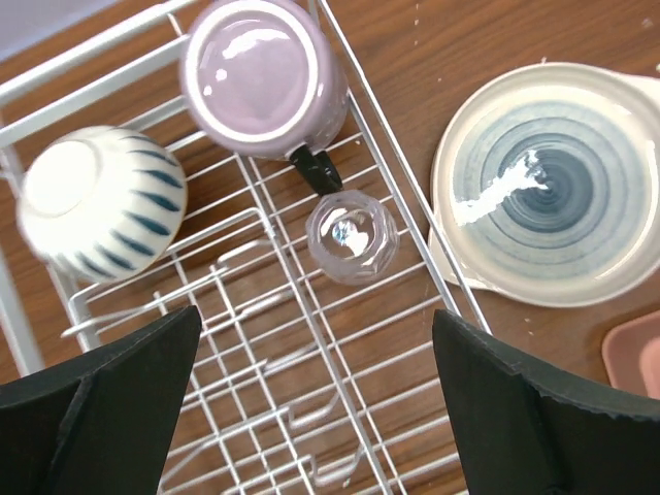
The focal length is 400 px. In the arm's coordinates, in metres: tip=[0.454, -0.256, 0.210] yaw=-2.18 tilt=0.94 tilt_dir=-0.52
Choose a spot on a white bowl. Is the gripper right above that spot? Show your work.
White bowl: at (101, 208)
Going straight down, the gripper lands at: (349, 301)
Error right in the image ≈ -0.144 m
Error up in the image ≈ 0.057 m
Image right, in the arm's axes = (cos(yaw), sin(yaw)) = (cos(-2.18), sin(-2.18)) = (-0.572, -0.820)
Image up, in the arm's axes = (-sin(yaw), cos(yaw)) = (0.820, -0.572)
Move = error right * image right + error up * image up = -0.144 * (-0.572, -0.820) + 0.057 * (0.820, -0.572) = (0.129, 0.085) m
Goal = tip + move = (0.454, -0.256) + (0.129, 0.085) = (0.583, -0.171) m
Length of the move = sqrt(0.129^2 + 0.085^2) = 0.154 m
Lined up (within 0.02 m)? 0.154 >= 0.02, so no
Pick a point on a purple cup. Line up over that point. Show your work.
Purple cup: at (264, 85)
Going straight down, the gripper lands at: (349, 301)
Error right in the image ≈ -0.035 m
Error up in the image ≈ 0.117 m
Image right, in the arm's axes = (cos(yaw), sin(yaw)) = (cos(-2.18), sin(-2.18)) = (-0.572, -0.820)
Image up, in the arm's axes = (-sin(yaw), cos(yaw)) = (0.820, -0.572)
Move = error right * image right + error up * image up = -0.035 * (-0.572, -0.820) + 0.117 * (0.820, -0.572) = (0.116, -0.038) m
Goal = tip + move = (0.454, -0.256) + (0.116, -0.038) = (0.570, -0.294) m
Length of the move = sqrt(0.116^2 + (-0.038)^2) = 0.122 m
Lined up already (within 0.02 m)? 0.122 >= 0.02, so no
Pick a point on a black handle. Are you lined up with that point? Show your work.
Black handle: at (317, 169)
Going straight down, the gripper lands at: (349, 301)
Error right in the image ≈ -0.012 m
Error up in the image ≈ 0.080 m
Image right, in the arm's axes = (cos(yaw), sin(yaw)) = (cos(-2.18), sin(-2.18)) = (-0.572, -0.820)
Image up, in the arm's axes = (-sin(yaw), cos(yaw)) = (0.820, -0.572)
Move = error right * image right + error up * image up = -0.012 * (-0.572, -0.820) + 0.080 * (0.820, -0.572) = (0.072, -0.036) m
Goal = tip + move = (0.454, -0.256) + (0.072, -0.036) = (0.526, -0.292) m
Length of the move = sqrt(0.072^2 + (-0.036)^2) = 0.080 m
Lined up (within 0.02 m)? 0.080 >= 0.02, so no
